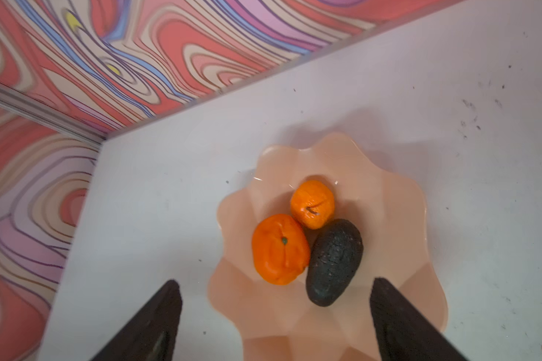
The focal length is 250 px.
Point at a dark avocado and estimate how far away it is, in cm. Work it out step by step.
Position in the image: (334, 262)
Opposite edges: (319, 305), (347, 220)
Size in the image = √((347 - 319)² + (305 - 220)²) = 89 px
True size ≈ 9.0 cm
Distance = focal length × true size / size in the image = 250 × 9.0 / 89 = 25.3 cm
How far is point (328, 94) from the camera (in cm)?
40.7
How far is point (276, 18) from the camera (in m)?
0.433
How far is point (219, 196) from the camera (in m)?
0.434
